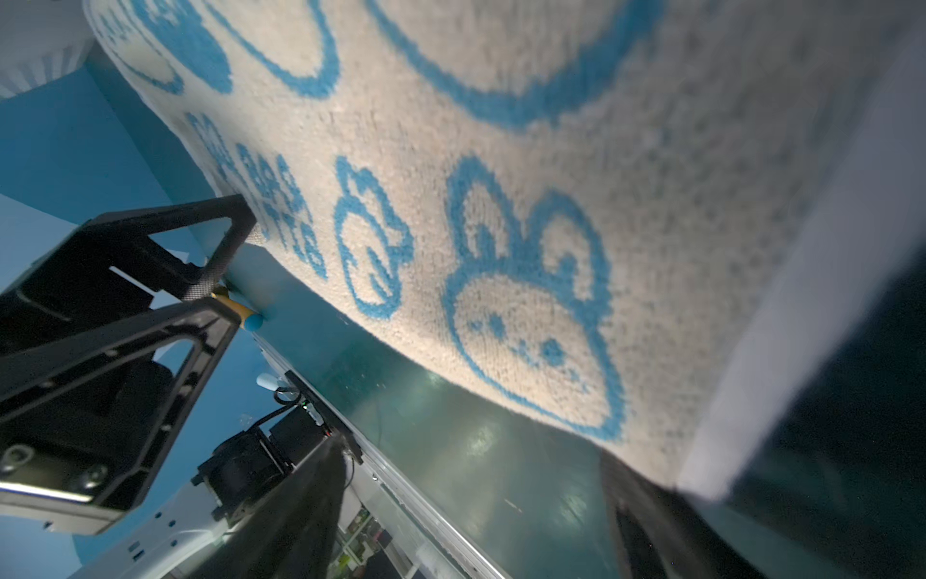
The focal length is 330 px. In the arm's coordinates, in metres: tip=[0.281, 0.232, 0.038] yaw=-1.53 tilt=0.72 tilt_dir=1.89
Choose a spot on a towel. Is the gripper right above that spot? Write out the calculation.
Towel: at (474, 141)
Where the gripper would land: (506, 397)
Error right in the picture ≈ -0.010 m
Error up in the picture ≈ 0.077 m
Picture right, in the arm's axes = (cos(yaw), sin(yaw)) = (cos(-1.53), sin(-1.53)) = (0.041, -0.999)
Picture up, in the arm's axes = (-sin(yaw), cos(yaw)) = (0.999, 0.041)
Move = error right · picture right + error up · picture up = -0.010 · (0.041, -0.999) + 0.077 · (0.999, 0.041) = (0.077, 0.013) m
New position = tip + move = (0.281, 0.232) + (0.077, 0.013) = (0.358, 0.245) m
Length of the move = √(0.077² + 0.013²) = 0.078 m
Lined up (within 0.02 m)? 0.078 ≥ 0.02, so no
